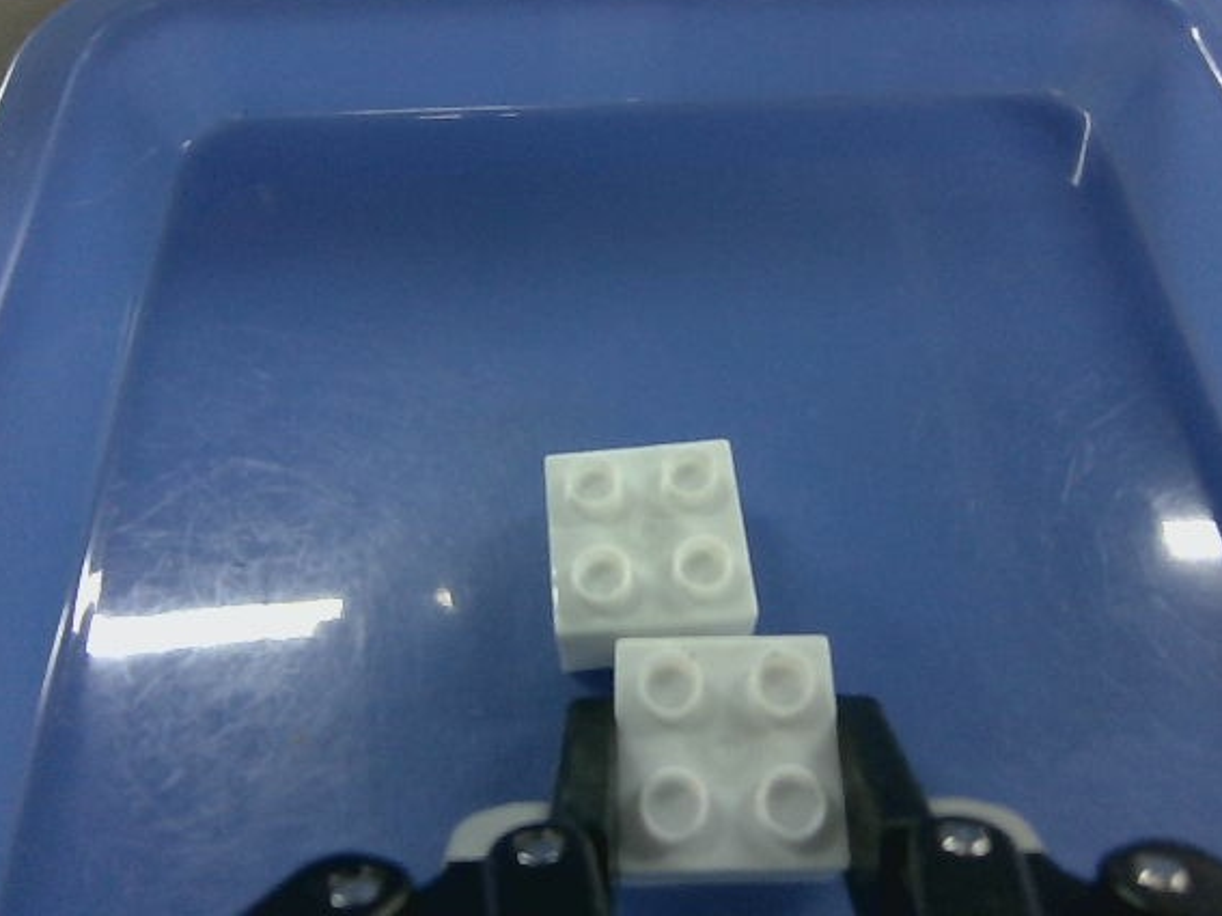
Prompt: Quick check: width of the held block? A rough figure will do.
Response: ~3 cm

